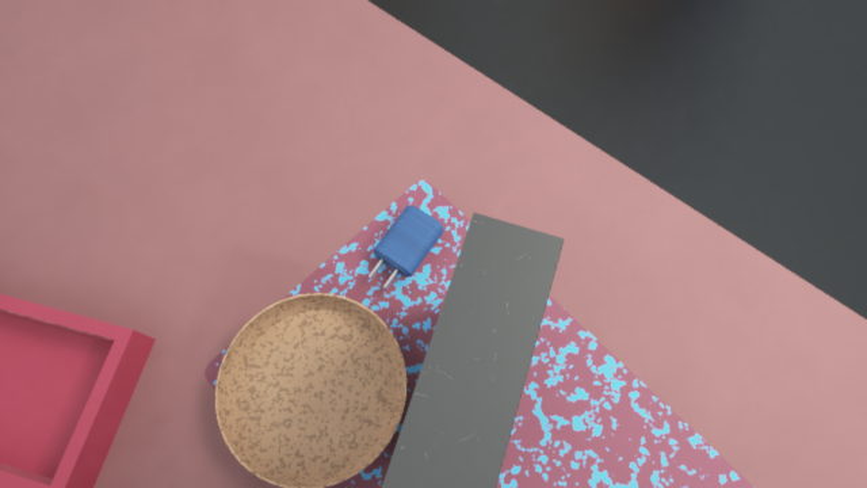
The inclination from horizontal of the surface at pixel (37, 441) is 0°.
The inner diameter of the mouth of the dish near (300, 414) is 11.7cm.
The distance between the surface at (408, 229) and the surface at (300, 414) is 13.9cm.
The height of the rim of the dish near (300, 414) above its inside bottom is 1.6cm.
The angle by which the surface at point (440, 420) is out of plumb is 90°.
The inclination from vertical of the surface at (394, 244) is 89°.
